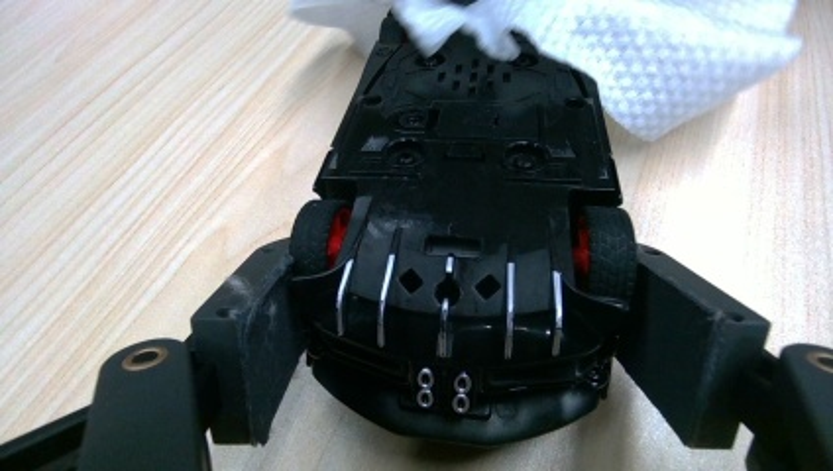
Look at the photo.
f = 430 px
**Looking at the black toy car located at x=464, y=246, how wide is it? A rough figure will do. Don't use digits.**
Six centimetres.

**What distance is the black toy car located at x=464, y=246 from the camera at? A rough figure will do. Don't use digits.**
Seven centimetres.

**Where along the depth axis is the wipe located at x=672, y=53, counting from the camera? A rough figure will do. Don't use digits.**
Twelve centimetres.

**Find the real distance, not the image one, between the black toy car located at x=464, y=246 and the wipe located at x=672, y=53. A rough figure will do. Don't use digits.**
Nine centimetres.

